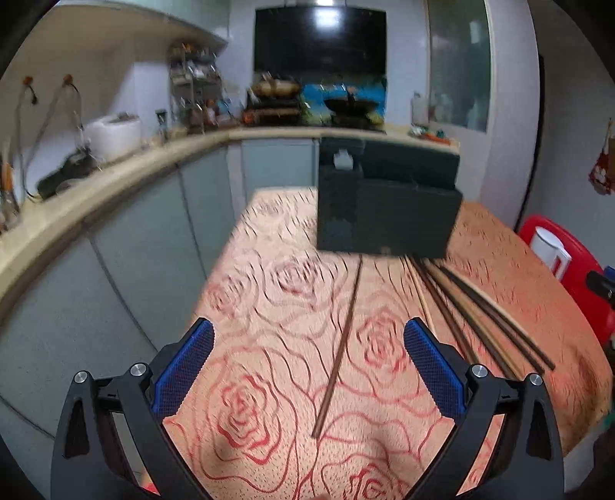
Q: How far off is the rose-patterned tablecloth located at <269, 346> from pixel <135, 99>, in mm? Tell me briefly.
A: Somewhere around 1237 millimetres.
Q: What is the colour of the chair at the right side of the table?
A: The chair is red.
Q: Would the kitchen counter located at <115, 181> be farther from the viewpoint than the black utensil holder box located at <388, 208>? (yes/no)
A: yes
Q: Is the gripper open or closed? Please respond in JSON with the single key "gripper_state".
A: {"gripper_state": "open"}
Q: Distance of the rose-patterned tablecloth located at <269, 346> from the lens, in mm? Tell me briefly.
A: The camera is 218 millimetres from the rose-patterned tablecloth located at <269, 346>.
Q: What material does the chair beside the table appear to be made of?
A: The chair appears to be made of plastic.
